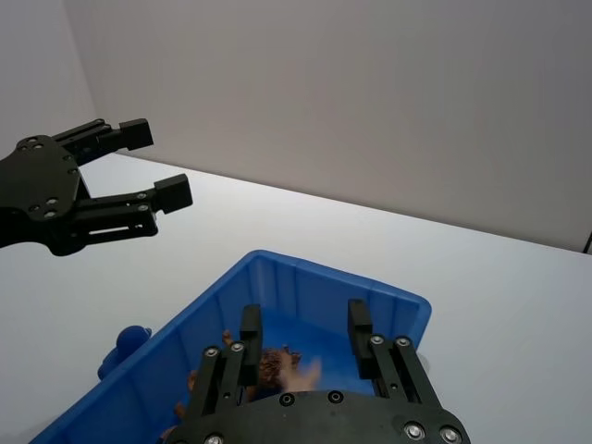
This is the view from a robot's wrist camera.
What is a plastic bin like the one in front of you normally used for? It is normally used for holding and storing things.
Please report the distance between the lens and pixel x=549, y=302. Around 390 millimeters.
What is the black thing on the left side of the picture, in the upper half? Another robot gripper
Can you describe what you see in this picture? My black gripper is over an open blue bin with some brown items inside, on a white surface, with another black gripper to the left and a pale wall behind.
